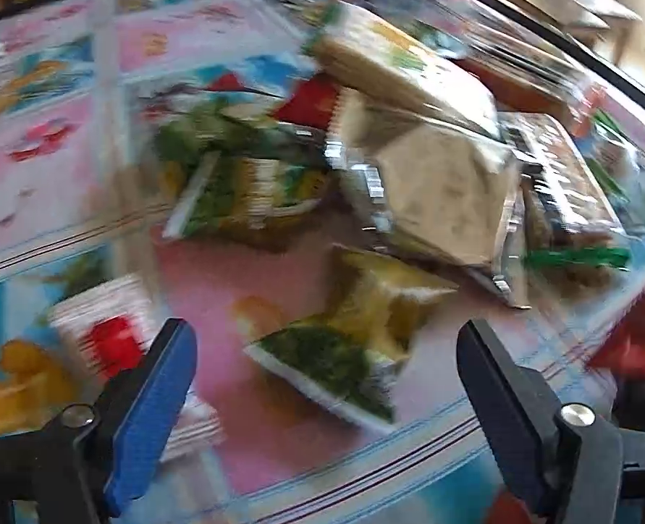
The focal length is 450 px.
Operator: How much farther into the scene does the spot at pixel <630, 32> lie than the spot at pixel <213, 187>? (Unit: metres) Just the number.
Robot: 1.171
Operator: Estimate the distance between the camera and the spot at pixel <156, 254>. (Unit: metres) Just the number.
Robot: 0.187
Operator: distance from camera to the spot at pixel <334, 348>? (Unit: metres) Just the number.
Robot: 0.144
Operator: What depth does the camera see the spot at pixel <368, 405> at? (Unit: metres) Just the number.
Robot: 0.139
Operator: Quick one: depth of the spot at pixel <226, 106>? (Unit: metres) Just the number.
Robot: 0.217
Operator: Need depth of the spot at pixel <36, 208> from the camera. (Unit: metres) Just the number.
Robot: 0.201
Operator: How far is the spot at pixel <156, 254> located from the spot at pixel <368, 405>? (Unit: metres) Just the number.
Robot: 0.111
